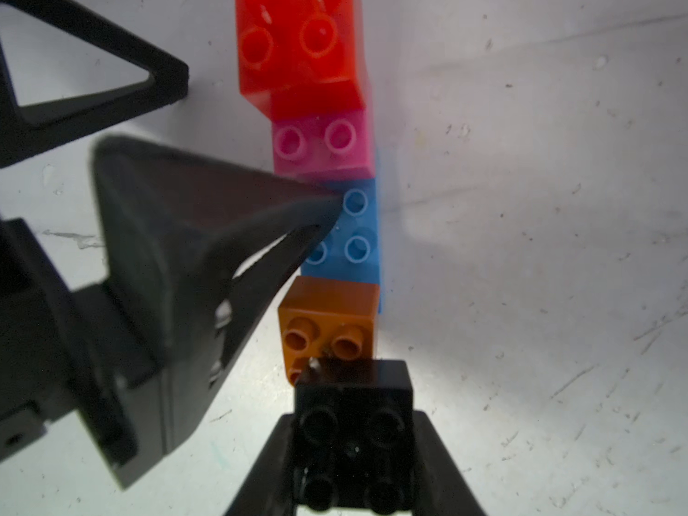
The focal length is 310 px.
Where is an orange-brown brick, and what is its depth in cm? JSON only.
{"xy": [326, 308], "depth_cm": 9.8}
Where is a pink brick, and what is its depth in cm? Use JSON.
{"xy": [323, 147], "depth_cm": 9.8}
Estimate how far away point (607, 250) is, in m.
0.12
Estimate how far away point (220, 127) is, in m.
0.15
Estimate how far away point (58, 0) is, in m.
0.10
